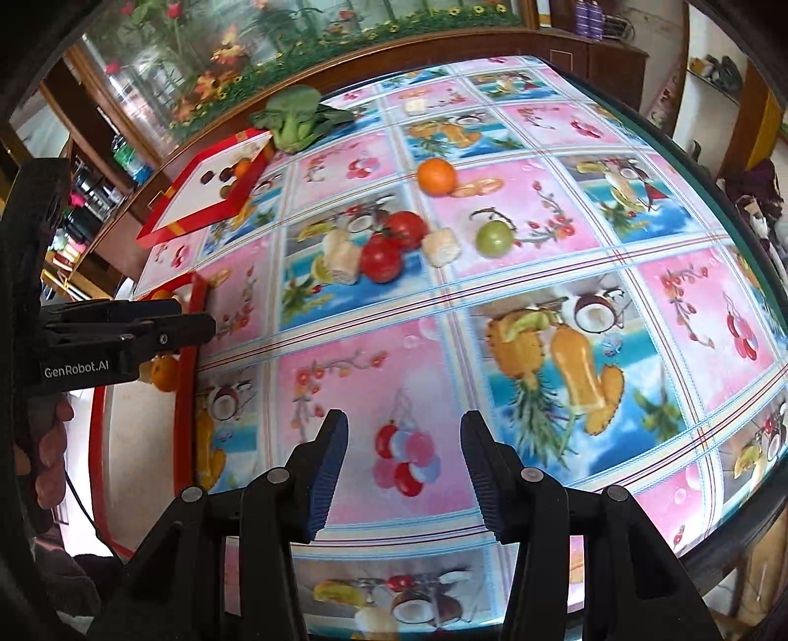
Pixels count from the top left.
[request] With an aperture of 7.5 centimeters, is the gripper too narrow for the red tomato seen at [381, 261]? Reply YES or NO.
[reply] NO
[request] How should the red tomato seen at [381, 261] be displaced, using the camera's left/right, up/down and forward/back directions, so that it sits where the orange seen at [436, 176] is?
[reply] right by 4.3 centimeters, up by 8.4 centimeters, forward by 2.4 centimeters
